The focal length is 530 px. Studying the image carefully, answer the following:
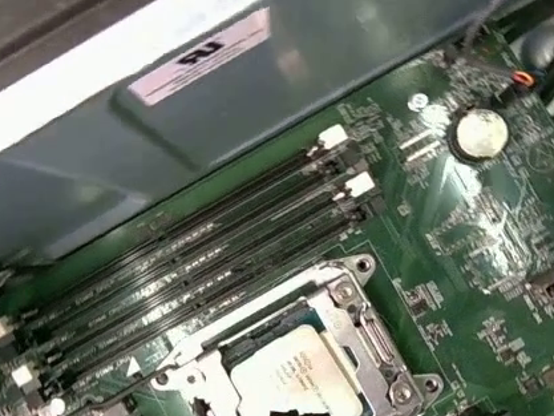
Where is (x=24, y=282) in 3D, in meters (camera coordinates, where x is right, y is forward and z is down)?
(-0.104, 0.213, 0.031)

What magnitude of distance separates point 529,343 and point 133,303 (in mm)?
162

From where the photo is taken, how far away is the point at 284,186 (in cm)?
21.1

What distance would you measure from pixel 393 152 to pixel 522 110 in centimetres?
5.5

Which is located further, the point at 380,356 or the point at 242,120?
the point at 380,356

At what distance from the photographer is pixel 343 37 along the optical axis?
0.149m

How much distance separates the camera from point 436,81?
0.216 meters

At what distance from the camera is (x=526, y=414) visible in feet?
0.688

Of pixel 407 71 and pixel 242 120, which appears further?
pixel 407 71

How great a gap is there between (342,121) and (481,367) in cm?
11.5

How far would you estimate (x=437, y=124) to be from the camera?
0.215 metres

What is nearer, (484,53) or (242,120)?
(242,120)

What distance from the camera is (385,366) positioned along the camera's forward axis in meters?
0.207

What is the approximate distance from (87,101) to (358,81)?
6.18 inches

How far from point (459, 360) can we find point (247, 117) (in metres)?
0.130

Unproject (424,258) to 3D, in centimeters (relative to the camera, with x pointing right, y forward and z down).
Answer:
(6.0, 21.3, 2.1)

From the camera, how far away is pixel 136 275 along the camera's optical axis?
0.695 ft

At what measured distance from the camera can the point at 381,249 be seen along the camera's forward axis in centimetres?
21.3

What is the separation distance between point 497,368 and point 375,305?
5.6 centimetres

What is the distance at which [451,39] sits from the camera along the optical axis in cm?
21.5

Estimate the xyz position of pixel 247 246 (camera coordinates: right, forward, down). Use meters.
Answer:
(-0.012, 0.212, 0.016)
